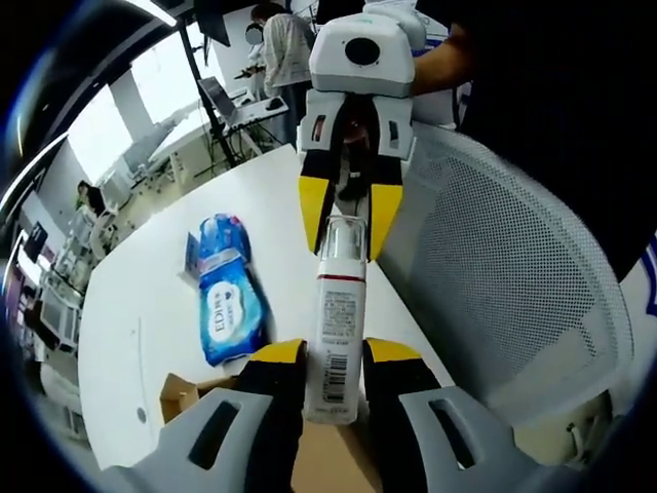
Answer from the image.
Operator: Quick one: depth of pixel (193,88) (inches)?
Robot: 108.6 inches
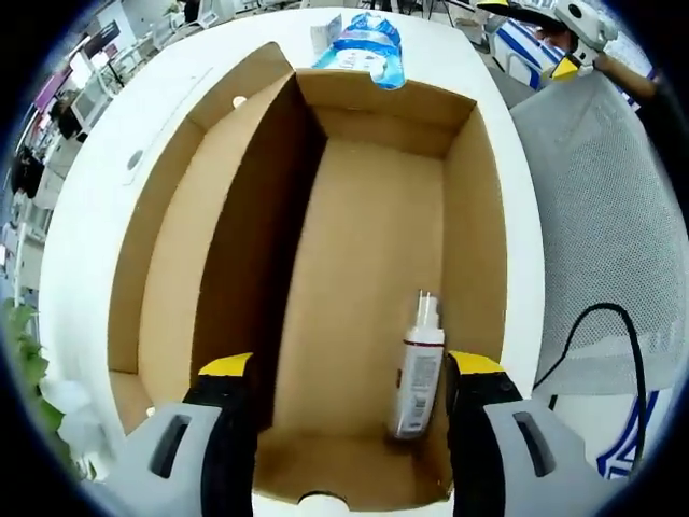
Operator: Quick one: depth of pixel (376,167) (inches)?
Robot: 8.3 inches
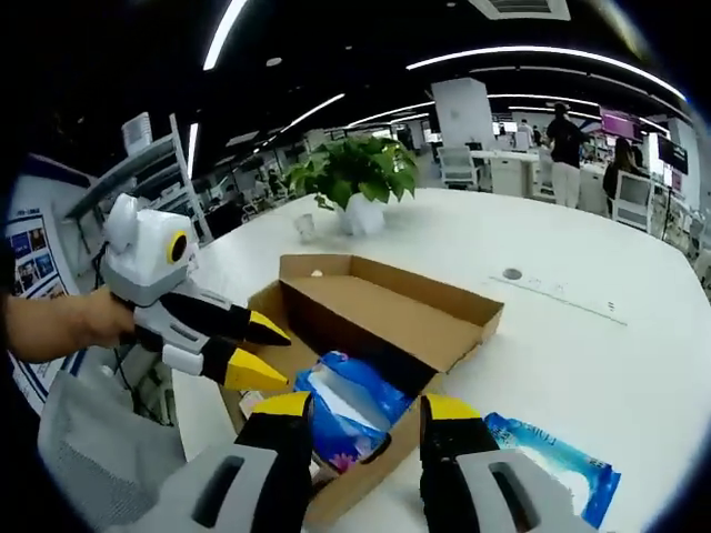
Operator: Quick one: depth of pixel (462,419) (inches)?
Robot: 2.9 inches
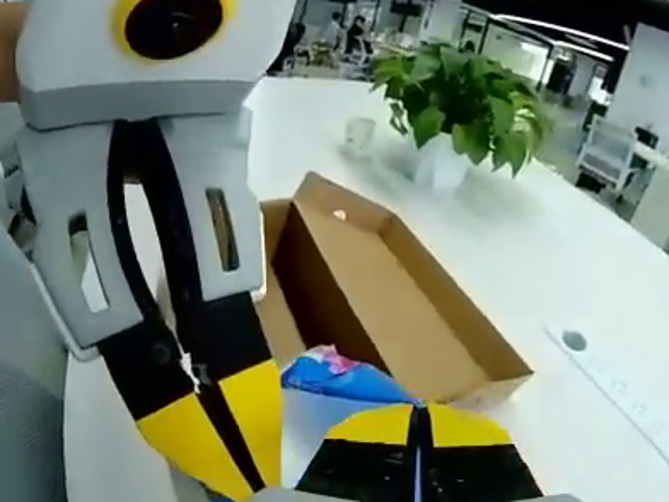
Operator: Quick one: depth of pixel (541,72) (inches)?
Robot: 184.8 inches
